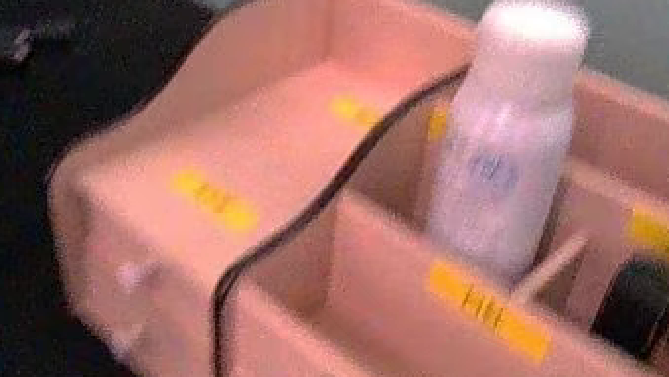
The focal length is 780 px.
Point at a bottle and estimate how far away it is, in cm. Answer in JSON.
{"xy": [506, 147], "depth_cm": 26.2}
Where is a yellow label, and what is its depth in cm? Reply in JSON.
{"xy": [448, 281], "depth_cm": 28.7}
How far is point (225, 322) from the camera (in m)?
0.30
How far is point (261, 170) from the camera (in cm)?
36.3
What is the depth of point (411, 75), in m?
0.41
